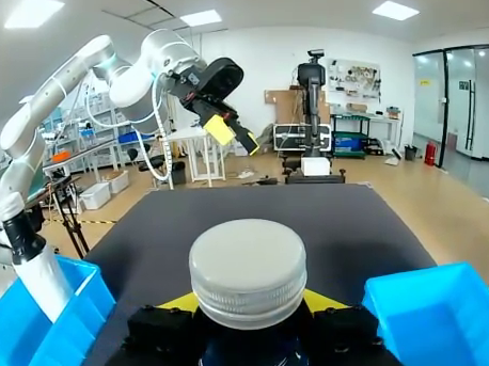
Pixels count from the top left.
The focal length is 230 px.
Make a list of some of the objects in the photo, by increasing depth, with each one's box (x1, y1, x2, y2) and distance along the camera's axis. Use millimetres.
1. white plastic bin: [80, 182, 111, 210]; 2288 mm
2. black trash can: [171, 161, 186, 186]; 2709 mm
3. white plastic bin: [109, 171, 129, 194]; 2741 mm
4. red fire extinguisher: [424, 142, 437, 166]; 3446 mm
5. black trash can: [405, 145, 417, 161]; 3638 mm
6. white pegboard: [327, 59, 381, 100]; 3679 mm
7. cardboard box: [265, 89, 330, 124]; 3736 mm

